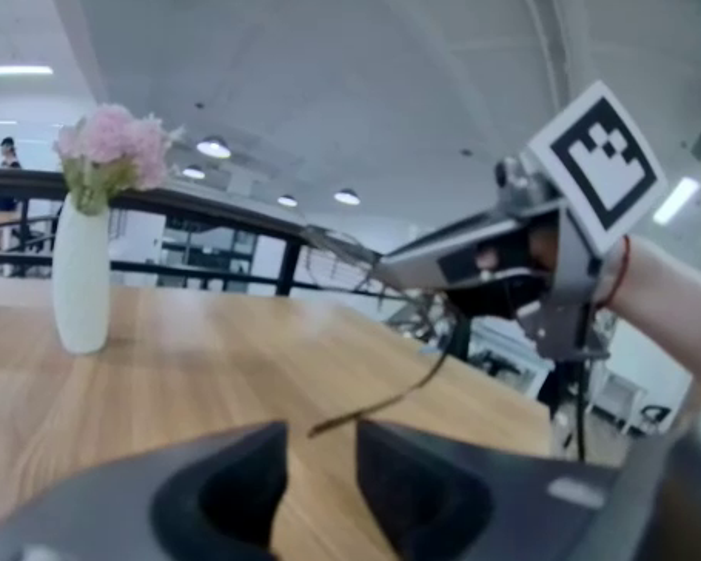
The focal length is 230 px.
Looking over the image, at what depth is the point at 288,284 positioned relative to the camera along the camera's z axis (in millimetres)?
901

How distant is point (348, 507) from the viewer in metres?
0.14

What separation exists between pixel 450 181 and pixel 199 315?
17.459ft

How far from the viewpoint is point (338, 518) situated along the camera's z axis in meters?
0.13

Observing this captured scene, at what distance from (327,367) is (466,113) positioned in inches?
161.83

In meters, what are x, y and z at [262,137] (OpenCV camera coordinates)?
(-1.683, -2.930, 4.142)

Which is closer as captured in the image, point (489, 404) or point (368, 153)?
point (489, 404)

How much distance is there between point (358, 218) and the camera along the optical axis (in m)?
6.29

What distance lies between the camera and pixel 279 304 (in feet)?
2.16

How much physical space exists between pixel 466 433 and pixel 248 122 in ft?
16.50

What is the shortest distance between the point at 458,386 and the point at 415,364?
0.345 feet

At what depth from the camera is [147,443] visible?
0.12 m

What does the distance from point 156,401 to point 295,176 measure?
6.28 meters

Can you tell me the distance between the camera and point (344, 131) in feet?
12.76

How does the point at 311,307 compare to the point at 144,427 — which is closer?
the point at 144,427

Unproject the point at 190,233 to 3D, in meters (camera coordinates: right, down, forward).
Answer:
(-4.027, -1.294, 5.067)

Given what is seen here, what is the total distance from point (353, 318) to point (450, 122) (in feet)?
12.90

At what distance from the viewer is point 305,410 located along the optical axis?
0.25 metres

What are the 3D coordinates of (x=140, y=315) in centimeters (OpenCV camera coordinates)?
(-37.8, 5.5, 31.8)

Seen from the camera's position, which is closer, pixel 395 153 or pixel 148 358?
pixel 148 358

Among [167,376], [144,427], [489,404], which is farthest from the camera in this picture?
[489,404]

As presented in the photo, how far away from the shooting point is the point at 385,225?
6081mm

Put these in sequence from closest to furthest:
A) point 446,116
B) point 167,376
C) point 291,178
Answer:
point 167,376, point 446,116, point 291,178
